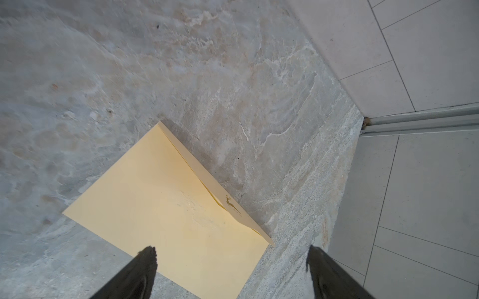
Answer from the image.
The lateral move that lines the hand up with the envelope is 0.075 m left.
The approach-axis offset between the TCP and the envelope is 0.079 m.
